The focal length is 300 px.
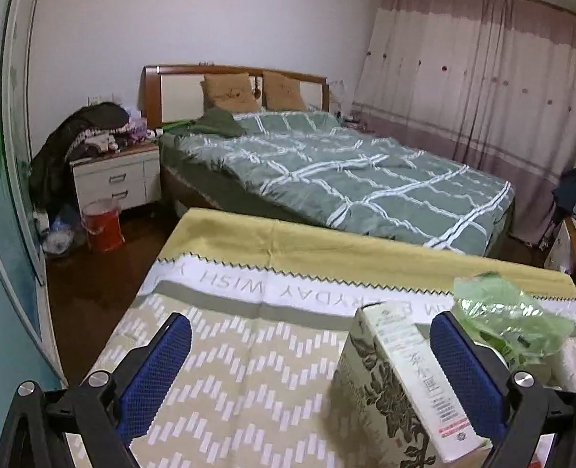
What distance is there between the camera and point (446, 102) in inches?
100.71

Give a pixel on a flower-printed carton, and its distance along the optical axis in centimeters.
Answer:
[386,394], 14.8 centimeters

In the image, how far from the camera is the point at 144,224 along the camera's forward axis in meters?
1.806

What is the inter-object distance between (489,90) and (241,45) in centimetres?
241.5

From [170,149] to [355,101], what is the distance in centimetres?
255.9

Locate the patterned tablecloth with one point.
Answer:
(233, 380)

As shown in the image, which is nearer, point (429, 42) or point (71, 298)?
point (71, 298)

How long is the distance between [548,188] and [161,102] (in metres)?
3.406

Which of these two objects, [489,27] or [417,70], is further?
[417,70]

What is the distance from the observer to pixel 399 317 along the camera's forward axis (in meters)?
0.178

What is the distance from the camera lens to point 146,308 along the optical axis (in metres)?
0.252

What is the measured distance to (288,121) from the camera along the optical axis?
219.9 cm

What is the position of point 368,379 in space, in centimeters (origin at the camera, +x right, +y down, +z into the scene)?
(5.1, 9.4, 16.8)

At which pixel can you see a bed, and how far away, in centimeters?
[334,174], 123.1 centimeters

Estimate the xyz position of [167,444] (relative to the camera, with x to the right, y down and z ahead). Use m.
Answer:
(-0.082, 0.138, 0.147)

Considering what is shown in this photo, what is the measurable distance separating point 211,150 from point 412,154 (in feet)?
4.594

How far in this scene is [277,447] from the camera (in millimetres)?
158

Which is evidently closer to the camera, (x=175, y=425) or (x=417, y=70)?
(x=175, y=425)

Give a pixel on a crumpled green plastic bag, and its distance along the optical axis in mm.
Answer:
(510, 313), 195 mm

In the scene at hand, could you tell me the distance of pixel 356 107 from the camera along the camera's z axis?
3.343 meters

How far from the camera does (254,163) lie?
1239 mm
